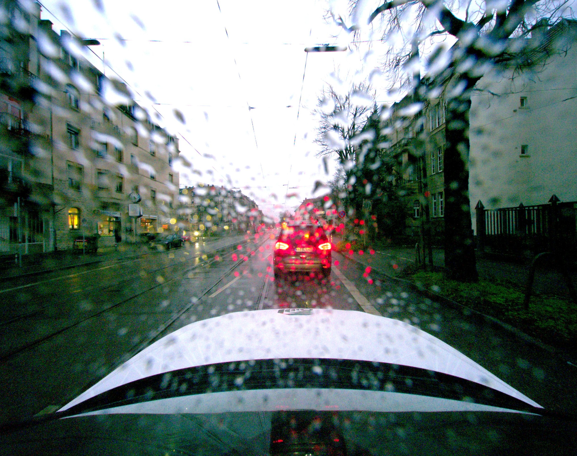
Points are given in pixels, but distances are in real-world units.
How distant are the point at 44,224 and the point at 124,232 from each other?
7.87 metres

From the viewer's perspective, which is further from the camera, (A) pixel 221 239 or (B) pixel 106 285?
(A) pixel 221 239

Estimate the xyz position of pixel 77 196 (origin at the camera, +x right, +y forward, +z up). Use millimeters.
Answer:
(-18657, 18731, 2541)

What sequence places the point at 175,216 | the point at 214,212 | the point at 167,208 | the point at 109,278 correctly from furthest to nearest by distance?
the point at 214,212
the point at 175,216
the point at 167,208
the point at 109,278

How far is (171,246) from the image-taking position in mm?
21580

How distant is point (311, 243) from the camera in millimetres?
6192

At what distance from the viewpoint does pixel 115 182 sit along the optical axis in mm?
21723

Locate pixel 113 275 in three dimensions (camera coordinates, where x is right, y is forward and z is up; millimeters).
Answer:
(-6559, 7913, -1755)

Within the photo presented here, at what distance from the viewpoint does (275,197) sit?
4772cm

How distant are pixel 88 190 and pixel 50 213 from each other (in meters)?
3.96

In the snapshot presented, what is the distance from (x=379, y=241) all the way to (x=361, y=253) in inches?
314

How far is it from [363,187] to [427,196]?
14892mm

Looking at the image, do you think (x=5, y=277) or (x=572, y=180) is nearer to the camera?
(x=5, y=277)

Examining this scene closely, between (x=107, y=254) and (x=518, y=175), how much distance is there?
31830 mm

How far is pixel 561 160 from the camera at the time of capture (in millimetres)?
15581

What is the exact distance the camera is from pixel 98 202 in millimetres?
20579

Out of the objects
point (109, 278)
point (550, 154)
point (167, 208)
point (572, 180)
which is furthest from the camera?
point (167, 208)

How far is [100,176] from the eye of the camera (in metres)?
20.7

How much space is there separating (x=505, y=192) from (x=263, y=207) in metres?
38.1

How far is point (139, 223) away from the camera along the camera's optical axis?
2698 cm

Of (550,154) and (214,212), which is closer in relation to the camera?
(550,154)

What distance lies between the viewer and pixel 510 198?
17.2 metres

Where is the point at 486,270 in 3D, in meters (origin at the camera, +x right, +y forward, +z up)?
(6.07, 6.76, -1.34)
